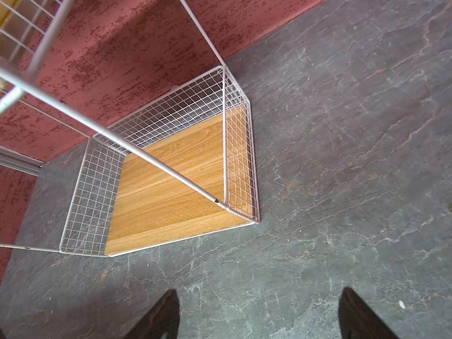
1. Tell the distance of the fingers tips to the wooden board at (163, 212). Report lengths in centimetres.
30.3
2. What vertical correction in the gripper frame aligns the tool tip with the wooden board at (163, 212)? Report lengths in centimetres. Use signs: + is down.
12.1
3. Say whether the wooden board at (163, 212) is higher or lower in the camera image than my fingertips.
higher
